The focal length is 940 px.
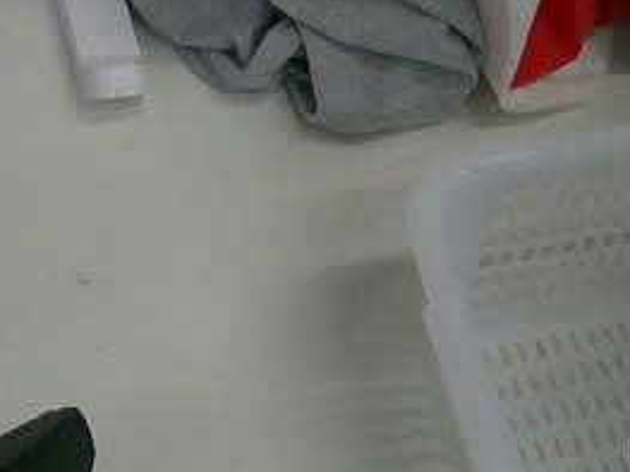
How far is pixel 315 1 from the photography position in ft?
1.46

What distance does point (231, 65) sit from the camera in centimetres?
46.7

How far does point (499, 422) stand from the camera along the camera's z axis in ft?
1.02

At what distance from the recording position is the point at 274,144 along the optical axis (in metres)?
0.47

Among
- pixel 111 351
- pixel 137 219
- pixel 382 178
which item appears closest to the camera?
pixel 111 351

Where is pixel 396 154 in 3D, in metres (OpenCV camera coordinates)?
(0.042, -0.040, 0.478)

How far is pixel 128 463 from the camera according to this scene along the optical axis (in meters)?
0.38

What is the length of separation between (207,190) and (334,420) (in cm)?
12.6

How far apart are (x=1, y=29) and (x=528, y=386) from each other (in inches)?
12.03

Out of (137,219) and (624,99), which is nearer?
(137,219)

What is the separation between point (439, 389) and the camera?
0.42 m

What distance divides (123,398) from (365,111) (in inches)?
7.13

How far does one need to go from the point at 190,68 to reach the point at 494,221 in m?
0.19

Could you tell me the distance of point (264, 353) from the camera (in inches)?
16.19

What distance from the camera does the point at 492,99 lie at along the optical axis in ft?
1.67

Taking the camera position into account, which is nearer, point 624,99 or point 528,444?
point 528,444

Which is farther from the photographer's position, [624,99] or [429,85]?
[624,99]

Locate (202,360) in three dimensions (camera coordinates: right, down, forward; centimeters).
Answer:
(-4.8, 5.4, 40.5)

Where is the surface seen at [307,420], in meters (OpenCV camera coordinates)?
(-0.003, 0.079, 0.398)

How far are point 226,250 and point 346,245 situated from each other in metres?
0.06

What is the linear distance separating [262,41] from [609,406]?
0.778ft

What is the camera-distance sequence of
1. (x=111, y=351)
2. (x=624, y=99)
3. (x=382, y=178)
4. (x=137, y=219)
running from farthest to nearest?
(x=624, y=99), (x=382, y=178), (x=137, y=219), (x=111, y=351)

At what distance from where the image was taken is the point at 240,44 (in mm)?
462
